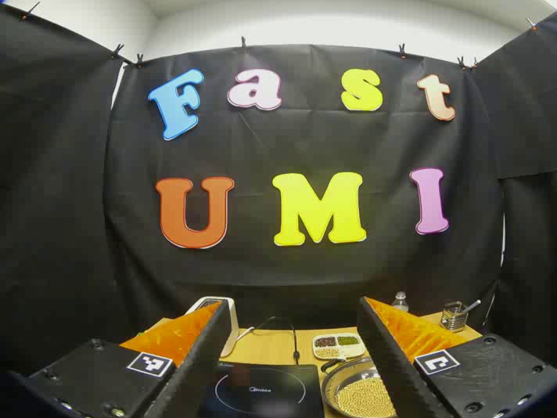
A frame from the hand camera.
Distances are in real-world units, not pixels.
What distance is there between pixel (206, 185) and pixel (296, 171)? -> 33 cm
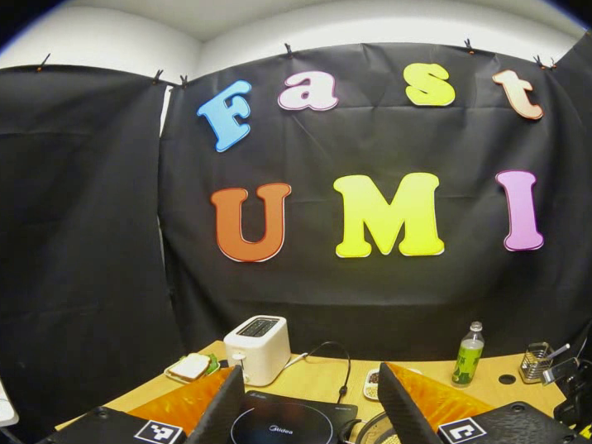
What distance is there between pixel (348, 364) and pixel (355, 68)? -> 114 cm
